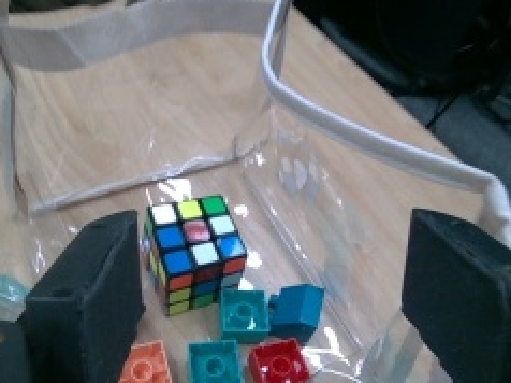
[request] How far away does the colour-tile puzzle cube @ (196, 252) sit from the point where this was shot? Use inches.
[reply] ~11.8 in
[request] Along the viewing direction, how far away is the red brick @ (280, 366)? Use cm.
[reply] ~30.0 cm
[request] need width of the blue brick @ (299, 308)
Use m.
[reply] ~0.036 m
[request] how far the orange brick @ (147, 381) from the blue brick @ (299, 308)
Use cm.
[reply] ~11.0 cm
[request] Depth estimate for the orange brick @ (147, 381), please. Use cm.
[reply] ~27.9 cm
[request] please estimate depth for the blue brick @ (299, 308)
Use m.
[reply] ~0.318 m
